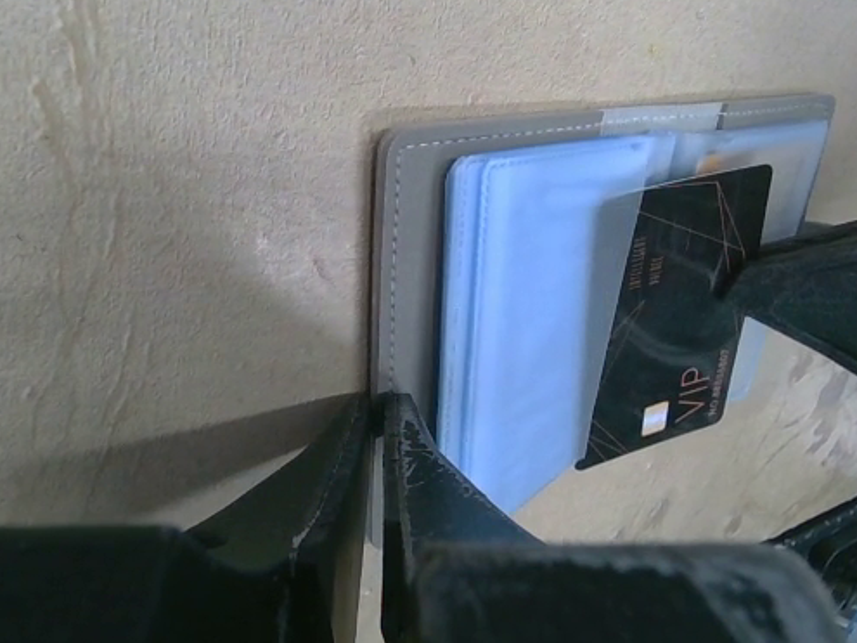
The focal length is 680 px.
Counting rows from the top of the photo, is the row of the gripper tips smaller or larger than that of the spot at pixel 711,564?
smaller
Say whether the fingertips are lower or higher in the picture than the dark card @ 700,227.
lower
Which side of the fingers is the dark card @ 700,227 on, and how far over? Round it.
right by 8 centimetres
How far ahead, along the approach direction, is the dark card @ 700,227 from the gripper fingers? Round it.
5 centimetres
